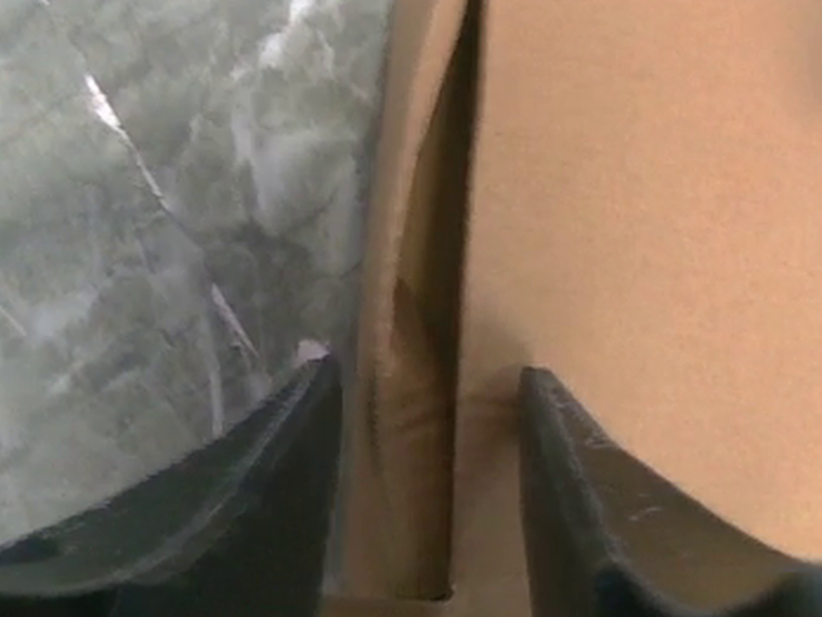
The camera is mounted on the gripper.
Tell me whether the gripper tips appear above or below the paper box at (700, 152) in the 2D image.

Below.

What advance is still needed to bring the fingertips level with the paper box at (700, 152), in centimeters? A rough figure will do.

4 centimeters.

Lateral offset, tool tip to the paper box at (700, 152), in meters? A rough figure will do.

Right: 0.05 meters.

